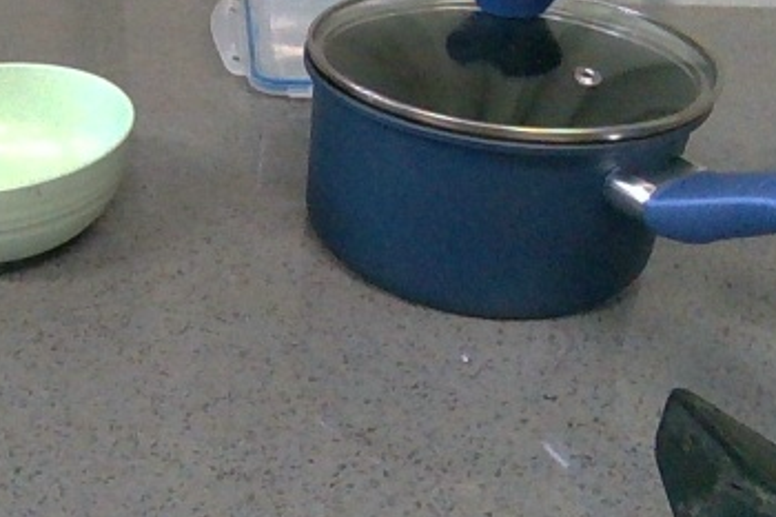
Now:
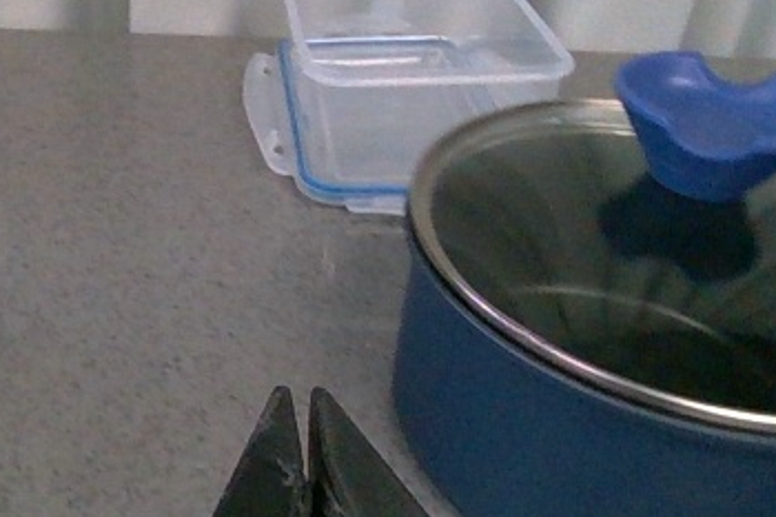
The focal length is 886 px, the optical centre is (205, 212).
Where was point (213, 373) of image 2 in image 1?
[172, 194]
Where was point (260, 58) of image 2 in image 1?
[227, 1]
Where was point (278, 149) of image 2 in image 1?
[235, 58]
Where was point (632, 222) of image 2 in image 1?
[467, 41]
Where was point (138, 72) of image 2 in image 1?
[126, 14]
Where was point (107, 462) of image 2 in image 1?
[87, 243]
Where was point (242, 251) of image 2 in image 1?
[202, 125]
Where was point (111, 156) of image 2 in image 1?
[101, 68]
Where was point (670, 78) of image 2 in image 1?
out of view
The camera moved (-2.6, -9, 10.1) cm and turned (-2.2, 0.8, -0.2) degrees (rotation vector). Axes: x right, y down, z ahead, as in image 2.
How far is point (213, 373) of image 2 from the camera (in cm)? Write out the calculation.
Match in image 1: (172, 194)
Lens distortion: small
With the camera's turn undone = (172, 194) rotated by (2.2, -0.8, 0.2) degrees = (160, 160)
Parallax in y = 160 - 373 = -213 px
Pixels from centre = 160 - 212 = -52 px
Depth = (focal length * move down - pixels from centre * move ahead) / parallax = (886 * (-9) - (-52) * 10.1) / (-213) = (-7974 - (-525.2)) / (-213) = -7448.8 / (-213) = 35.0 cm
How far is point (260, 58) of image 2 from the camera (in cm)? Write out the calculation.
Match in image 1: (227, 1)
Lens distortion: small
With the camera's turn undone = (227, 1) rotated by (2.2, -0.8, 0.2) degrees = (216, -35)
Parallax in y = -35 - 58 = -93 px
Pixels from centre = -35 - 212 = -247 px
Depth = (focal length * move down - pixels from centre * move ahead) / parallax = (886 * (-9) - (-247) * 10.1) / (-93) = (-7974 - (-2494.7)) / (-93) = -5479.3 / (-93) = 58.9 cm
